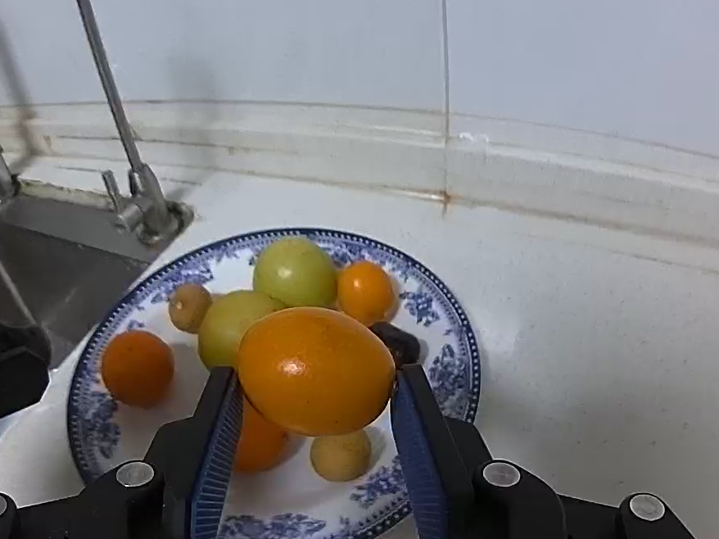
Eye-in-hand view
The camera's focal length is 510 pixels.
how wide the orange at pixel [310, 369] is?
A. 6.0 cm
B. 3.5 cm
B
